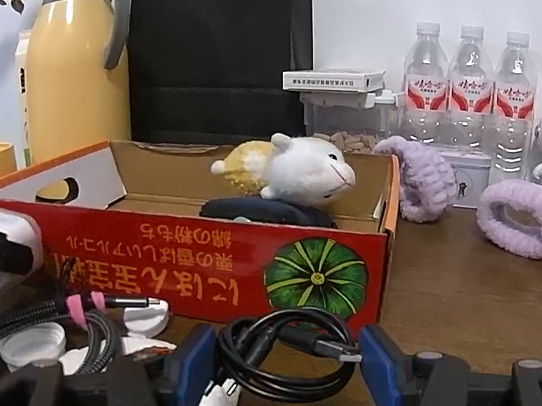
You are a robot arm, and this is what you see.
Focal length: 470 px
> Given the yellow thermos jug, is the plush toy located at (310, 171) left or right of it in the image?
Right
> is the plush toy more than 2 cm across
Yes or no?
Yes
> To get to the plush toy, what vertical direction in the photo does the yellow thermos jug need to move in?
Down
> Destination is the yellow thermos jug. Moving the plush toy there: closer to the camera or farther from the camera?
Farther
